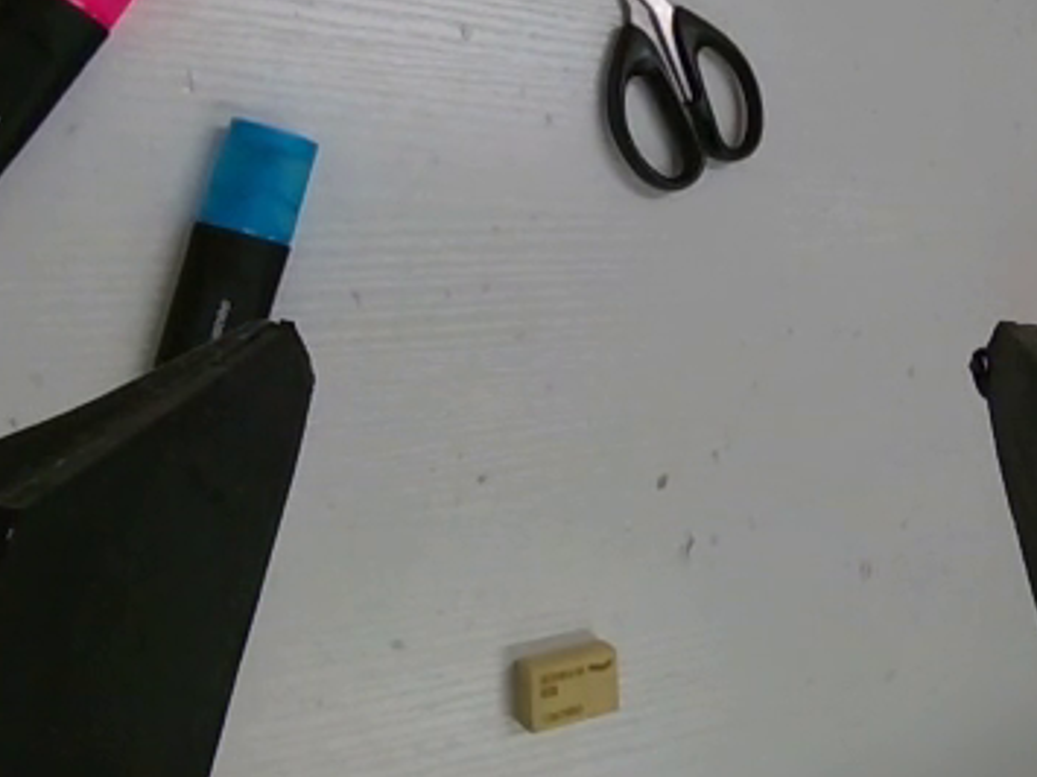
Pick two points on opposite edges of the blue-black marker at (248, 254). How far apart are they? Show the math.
Actual size ≈ 2.6 cm
Edges: (192, 238), (285, 265)
Size in the image = √((285 - 192)² + (265 - 238)²) = 97 px
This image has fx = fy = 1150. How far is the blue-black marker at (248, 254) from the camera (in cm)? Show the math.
Distance from the camera = focal length × actual size / size in the image = 1150 × 2.6 / 97 = 30.8 cm
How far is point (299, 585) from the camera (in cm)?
34.0
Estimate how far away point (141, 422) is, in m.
0.11
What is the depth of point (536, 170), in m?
0.39
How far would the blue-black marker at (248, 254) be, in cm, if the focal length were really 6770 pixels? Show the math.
Distance from the camera = focal length × actual size / size in the image = 6770 × 2.6 / 97 = 181.5 cm
